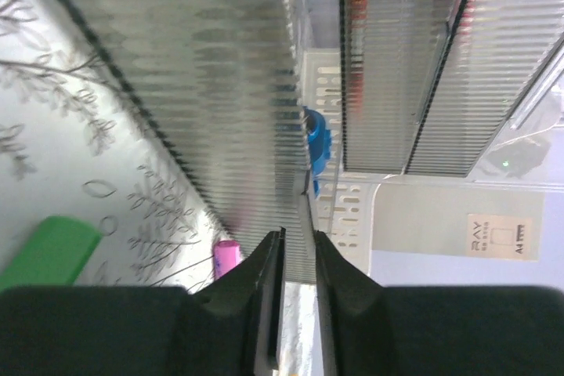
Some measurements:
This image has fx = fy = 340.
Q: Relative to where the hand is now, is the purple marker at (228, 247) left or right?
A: Left.
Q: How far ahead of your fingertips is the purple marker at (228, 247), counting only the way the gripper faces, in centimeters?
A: 0.7 centimeters.
